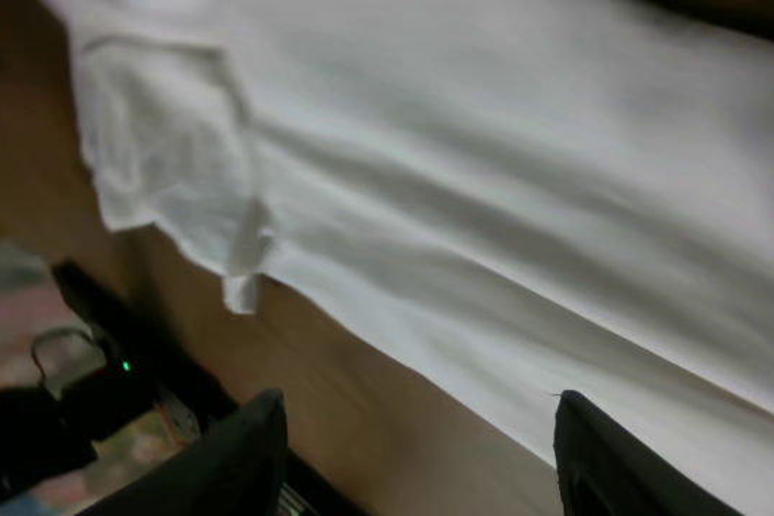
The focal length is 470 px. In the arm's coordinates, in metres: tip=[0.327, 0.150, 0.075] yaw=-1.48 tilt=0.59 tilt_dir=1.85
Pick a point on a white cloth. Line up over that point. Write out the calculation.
White cloth: at (555, 184)
Where the gripper would land: (551, 265)
Offset right in the picture ≈ -0.004 m
Offset up in the picture ≈ 0.027 m
Picture right, in the arm's axes = (cos(yaw), sin(yaw)) = (cos(-1.48), sin(-1.48)) = (0.091, -0.996)
Picture up, in the arm's axes = (-sin(yaw), cos(yaw)) = (0.996, 0.091)
Move = offset right · picture right + offset up · picture up = -0.004 · (0.091, -0.996) + 0.027 · (0.996, 0.091) = (0.027, 0.006) m
New position = tip + move = (0.327, 0.150) + (0.027, 0.006) = (0.354, 0.156) m
Length of the move = √(0.027² + 0.006²) = 0.028 m
Lined up before the move (within 0.02 m)? 0.028 ≥ 0.02, so no
